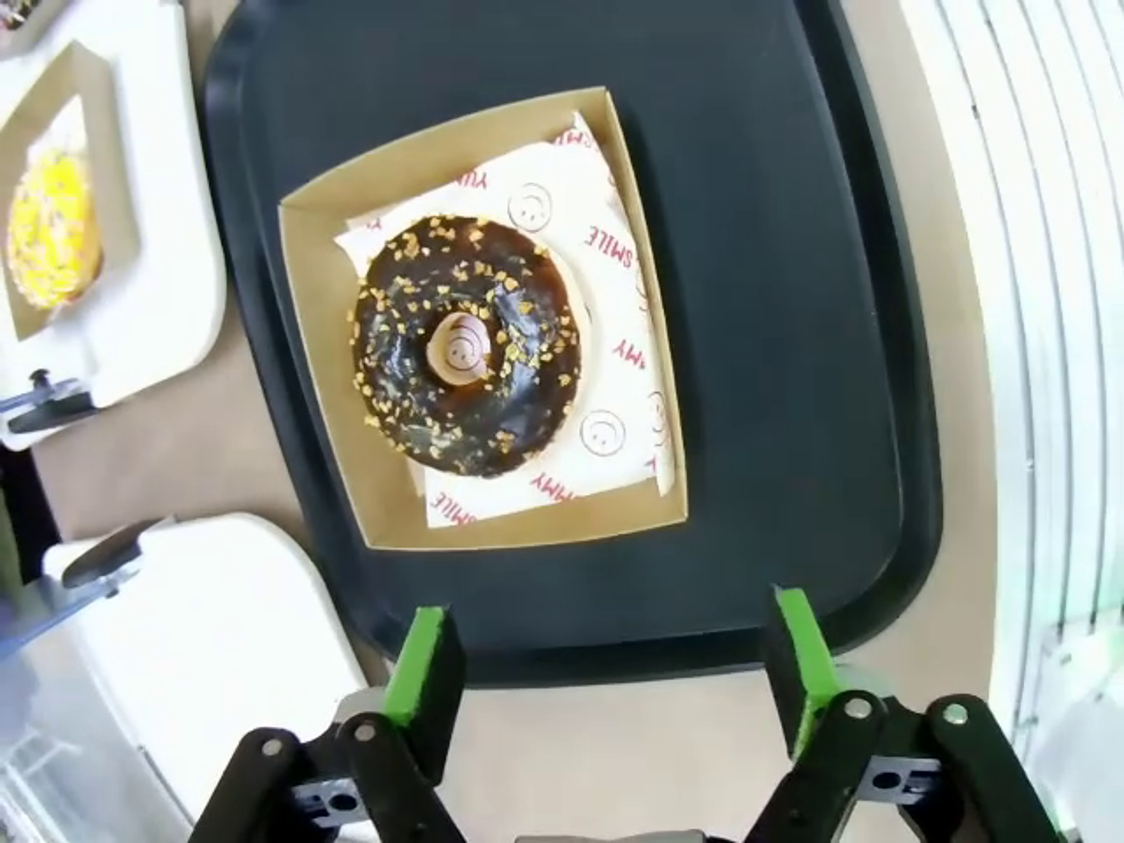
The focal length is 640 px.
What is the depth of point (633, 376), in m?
0.223
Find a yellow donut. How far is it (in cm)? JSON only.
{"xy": [53, 227], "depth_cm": 25.4}
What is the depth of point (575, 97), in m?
0.200
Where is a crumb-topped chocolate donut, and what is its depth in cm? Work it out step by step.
Pixel: (466, 341)
Edge pixels: (466, 218), (466, 475)
Apparent size = 475 - 218 = 257 px
Actual size ≈ 9.2 cm
Depth = focal length * actual size / apparent size = 640 * 9.2 / 257 = 22.9 cm
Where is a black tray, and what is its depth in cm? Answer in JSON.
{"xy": [785, 280], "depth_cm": 21.5}
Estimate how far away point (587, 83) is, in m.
0.212
